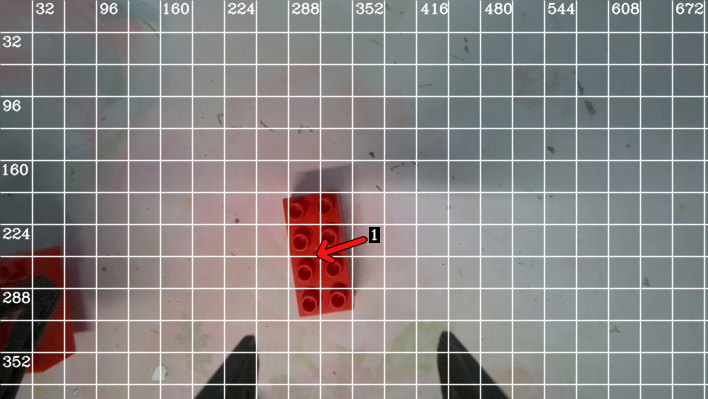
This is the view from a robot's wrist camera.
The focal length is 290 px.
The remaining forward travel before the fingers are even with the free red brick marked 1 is 2.7 inches.
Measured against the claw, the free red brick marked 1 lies left.
